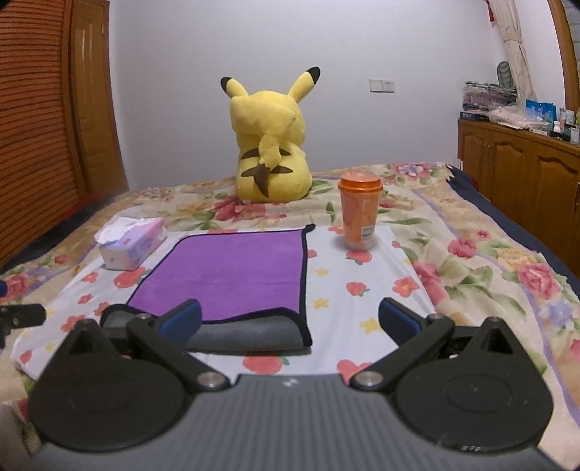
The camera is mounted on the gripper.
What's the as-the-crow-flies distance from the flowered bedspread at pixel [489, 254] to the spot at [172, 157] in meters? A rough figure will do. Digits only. 1.93
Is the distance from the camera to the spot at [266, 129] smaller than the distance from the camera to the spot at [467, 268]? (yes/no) No
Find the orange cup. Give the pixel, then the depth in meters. [359, 216], 0.46 m
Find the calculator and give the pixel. Not in the image
